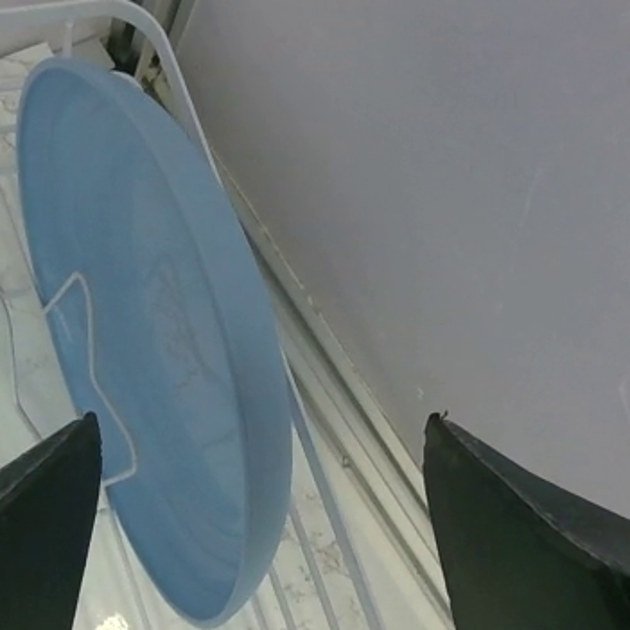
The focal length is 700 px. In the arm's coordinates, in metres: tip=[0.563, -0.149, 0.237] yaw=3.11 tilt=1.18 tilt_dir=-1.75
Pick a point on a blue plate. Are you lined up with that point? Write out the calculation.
Blue plate: at (106, 216)
Where the gripper would land, going straight down: (147, 488)
Offset right in the image ≈ -0.026 m
Offset up in the image ≈ 0.089 m
Image right, in the arm's axes = (cos(yaw), sin(yaw)) = (cos(3.11), sin(3.11)) = (-1.000, 0.032)
Image up, in the arm's axes = (-sin(yaw), cos(yaw)) = (-0.032, -1.000)
Move = offset right · image right + offset up · image up = -0.026 · (-1.000, 0.032) + 0.089 · (-0.032, -1.000) = (0.023, -0.090) m
Target = tip + move = (0.563, -0.149) + (0.023, -0.090) = (0.586, -0.239) m
Length of the move = √(0.023² + (-0.090)²) = 0.093 m
Lined up (within 0.02 m)? 0.093 ≥ 0.02, so no
